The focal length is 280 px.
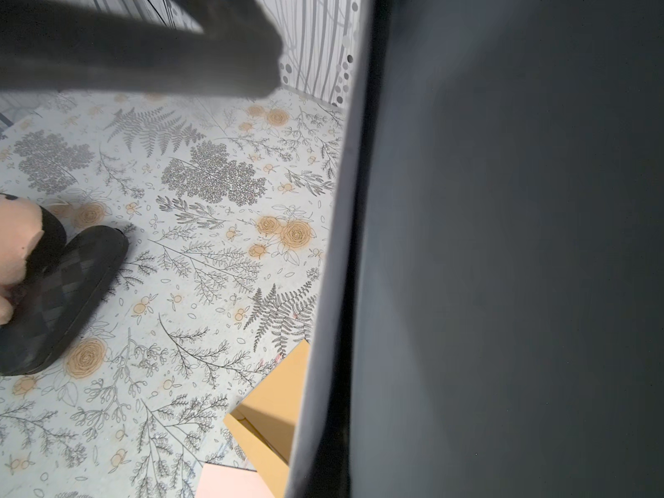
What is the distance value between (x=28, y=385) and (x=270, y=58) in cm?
42.4

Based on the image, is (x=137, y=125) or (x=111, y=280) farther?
(x=137, y=125)

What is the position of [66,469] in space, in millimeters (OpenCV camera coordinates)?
(-251, 195, 282)

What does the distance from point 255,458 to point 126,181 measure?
15.33 inches

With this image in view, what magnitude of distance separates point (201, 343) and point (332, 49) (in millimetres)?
454

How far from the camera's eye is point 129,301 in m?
0.351

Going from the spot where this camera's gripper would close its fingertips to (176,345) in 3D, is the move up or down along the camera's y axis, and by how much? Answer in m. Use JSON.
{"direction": "down", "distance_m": 0.052}

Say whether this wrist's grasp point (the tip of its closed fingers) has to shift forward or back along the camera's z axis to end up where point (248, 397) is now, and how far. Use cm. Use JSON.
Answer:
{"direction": "forward", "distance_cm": 21.0}

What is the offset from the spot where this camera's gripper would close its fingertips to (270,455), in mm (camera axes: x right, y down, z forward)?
(-61, 124, 162)

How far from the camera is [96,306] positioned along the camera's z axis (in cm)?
34.5

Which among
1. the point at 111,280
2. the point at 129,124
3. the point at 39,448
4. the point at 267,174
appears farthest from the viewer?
the point at 129,124

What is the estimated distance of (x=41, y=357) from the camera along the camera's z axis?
11.76 inches

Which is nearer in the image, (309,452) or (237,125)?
(309,452)

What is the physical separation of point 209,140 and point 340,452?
0.492 m

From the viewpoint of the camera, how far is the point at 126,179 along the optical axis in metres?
0.427

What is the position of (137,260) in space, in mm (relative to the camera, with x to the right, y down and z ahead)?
(-247, 14, 373)

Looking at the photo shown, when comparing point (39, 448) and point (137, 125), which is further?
point (137, 125)

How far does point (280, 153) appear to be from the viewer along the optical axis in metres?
0.457

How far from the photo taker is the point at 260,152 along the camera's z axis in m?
0.455

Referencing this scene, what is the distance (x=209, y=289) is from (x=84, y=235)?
15.3 cm

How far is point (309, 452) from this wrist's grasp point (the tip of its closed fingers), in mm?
33

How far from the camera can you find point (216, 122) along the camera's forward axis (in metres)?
0.481

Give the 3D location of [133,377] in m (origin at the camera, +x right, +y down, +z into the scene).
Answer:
(-0.214, 0.129, 0.316)

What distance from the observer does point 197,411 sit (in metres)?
0.302

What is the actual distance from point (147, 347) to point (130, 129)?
1.097 ft

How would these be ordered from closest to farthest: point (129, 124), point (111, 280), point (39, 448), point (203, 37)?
point (203, 37) < point (39, 448) < point (111, 280) < point (129, 124)

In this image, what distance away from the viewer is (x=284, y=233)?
394 millimetres
